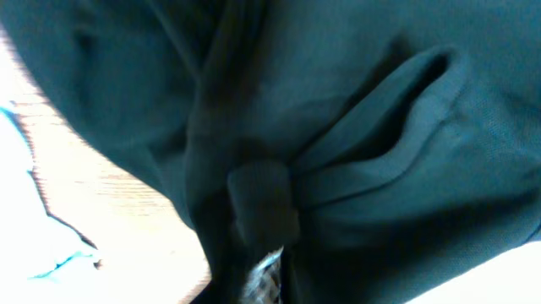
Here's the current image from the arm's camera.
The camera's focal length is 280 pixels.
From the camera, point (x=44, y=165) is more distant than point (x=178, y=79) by 5.2 cm.
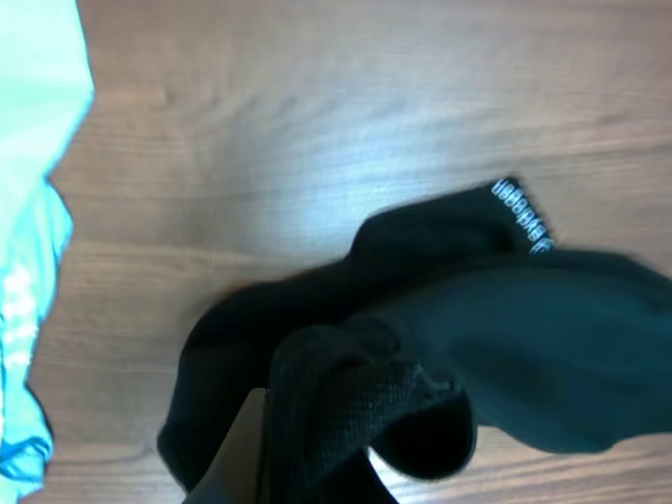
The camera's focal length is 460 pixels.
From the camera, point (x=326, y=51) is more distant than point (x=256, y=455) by 29.2 cm.
